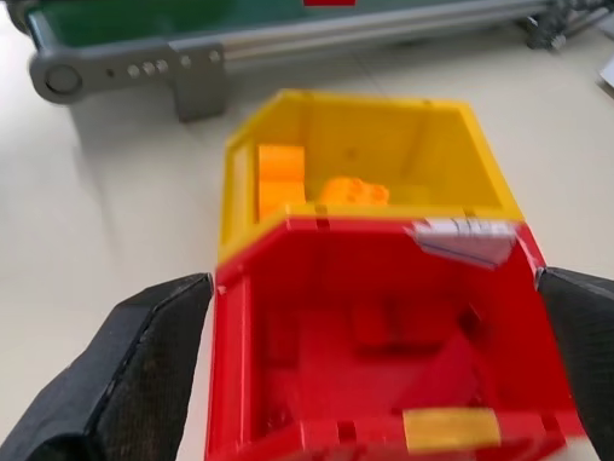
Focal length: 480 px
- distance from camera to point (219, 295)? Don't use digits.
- twenty-seven centimetres
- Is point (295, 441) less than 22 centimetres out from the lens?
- yes
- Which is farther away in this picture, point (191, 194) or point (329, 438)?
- point (191, 194)
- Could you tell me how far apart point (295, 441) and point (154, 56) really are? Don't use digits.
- thirty centimetres
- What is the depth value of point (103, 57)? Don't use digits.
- thirty-five centimetres
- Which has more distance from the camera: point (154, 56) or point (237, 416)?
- point (154, 56)
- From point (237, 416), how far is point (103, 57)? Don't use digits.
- twenty-seven centimetres
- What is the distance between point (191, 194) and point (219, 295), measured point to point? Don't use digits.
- twelve centimetres
